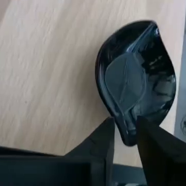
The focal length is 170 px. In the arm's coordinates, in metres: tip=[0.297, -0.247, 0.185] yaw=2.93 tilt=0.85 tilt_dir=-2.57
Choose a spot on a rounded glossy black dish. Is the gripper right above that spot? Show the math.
Rounded glossy black dish: pixel (137, 82)
Where the gripper would land: (92, 124)
Error right in the image ≈ 0.022 m
Error up in the image ≈ 0.032 m
Image right, in the arm's axes = (cos(yaw), sin(yaw)) = (cos(2.93), sin(2.93)) = (-0.978, 0.210)
Image up, in the arm's axes = (-sin(yaw), cos(yaw)) = (-0.210, -0.978)
Move = error right × image right + error up × image up = 0.022 × (-0.978, 0.210) + 0.032 × (-0.210, -0.978) = (-0.028, -0.027) m
Goal = tip + move = (0.297, -0.247) + (-0.028, -0.027) = (0.269, -0.274) m
Length of the move = √((-0.028)² + (-0.027)²) = 0.039 m
Lined up (within 0.02 m)? 0.039 ≥ 0.02, so no
